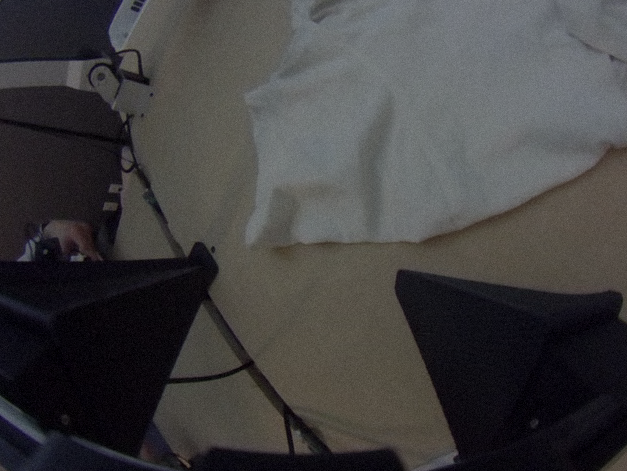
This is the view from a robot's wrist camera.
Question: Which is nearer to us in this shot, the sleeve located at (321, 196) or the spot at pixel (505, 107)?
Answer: spot at pixel (505, 107)

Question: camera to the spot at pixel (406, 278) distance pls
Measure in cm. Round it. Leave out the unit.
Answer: 10

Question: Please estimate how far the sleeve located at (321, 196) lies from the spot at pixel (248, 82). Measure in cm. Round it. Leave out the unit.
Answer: 16

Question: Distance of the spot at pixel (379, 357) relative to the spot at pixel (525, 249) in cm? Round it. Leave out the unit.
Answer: 12

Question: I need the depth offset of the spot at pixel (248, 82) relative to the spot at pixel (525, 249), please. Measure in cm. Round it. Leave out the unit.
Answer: 13

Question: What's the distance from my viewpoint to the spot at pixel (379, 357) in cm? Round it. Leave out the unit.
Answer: 21

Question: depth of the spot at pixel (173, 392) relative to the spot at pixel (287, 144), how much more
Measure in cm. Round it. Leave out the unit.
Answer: 14

